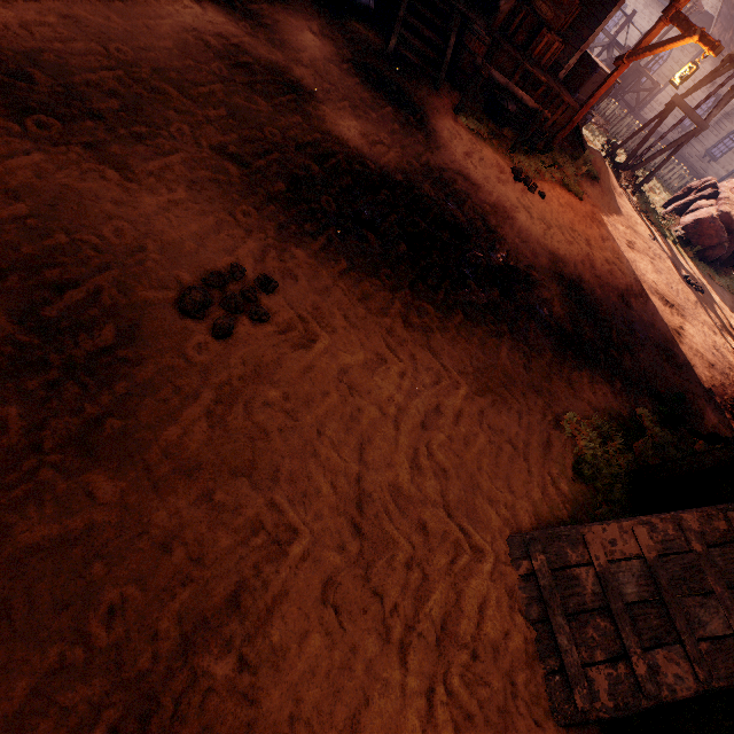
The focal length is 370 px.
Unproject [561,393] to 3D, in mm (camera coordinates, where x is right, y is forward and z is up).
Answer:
(2224, 4199, -308)

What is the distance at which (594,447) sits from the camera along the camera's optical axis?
394cm

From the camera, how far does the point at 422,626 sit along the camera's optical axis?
7.07 ft

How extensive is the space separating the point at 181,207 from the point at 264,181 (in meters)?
0.94

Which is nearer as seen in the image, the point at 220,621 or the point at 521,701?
the point at 220,621

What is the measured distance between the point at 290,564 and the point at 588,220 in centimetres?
958

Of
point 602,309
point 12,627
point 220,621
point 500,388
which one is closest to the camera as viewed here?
point 12,627

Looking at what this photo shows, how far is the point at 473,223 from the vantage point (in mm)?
5277

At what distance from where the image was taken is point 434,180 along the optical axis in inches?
210

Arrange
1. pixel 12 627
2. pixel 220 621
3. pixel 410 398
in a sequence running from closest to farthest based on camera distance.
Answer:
pixel 12 627 < pixel 220 621 < pixel 410 398

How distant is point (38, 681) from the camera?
1.38m

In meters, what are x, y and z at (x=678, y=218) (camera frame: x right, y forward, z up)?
(10.72, 12.64, 5.12)

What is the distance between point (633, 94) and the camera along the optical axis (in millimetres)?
23938

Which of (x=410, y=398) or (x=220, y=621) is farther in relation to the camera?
(x=410, y=398)

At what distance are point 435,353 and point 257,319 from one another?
1667mm

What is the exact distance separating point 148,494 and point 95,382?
2.20 feet

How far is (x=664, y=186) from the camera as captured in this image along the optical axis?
1870 centimetres

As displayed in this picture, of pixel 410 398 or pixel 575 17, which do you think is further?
pixel 575 17

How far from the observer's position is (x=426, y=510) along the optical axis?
2.56m

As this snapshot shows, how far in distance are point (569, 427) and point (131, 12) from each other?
20.3ft

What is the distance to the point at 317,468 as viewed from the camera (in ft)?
7.63

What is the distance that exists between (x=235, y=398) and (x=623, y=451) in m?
4.30

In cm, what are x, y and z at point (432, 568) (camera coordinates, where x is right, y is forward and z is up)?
(43, 238, -131)
